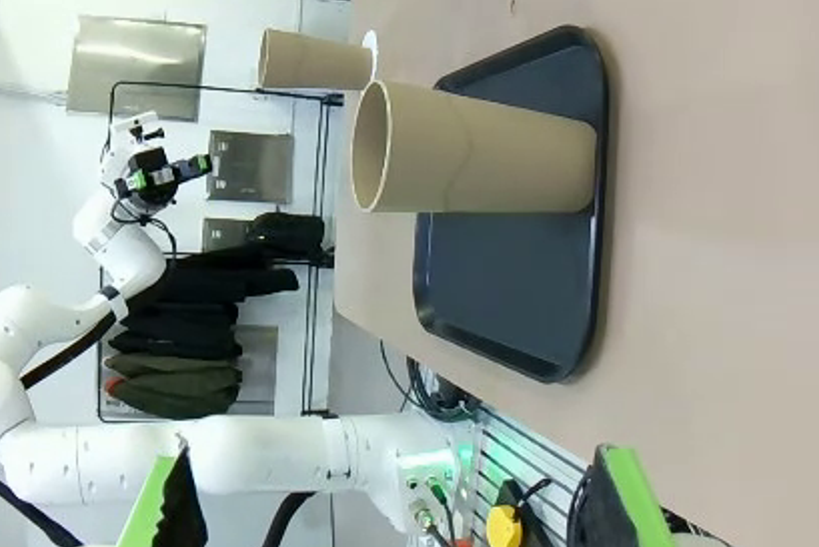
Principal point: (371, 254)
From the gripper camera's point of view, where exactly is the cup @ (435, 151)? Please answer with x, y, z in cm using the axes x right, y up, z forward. 3.6, 6.6, 43.2
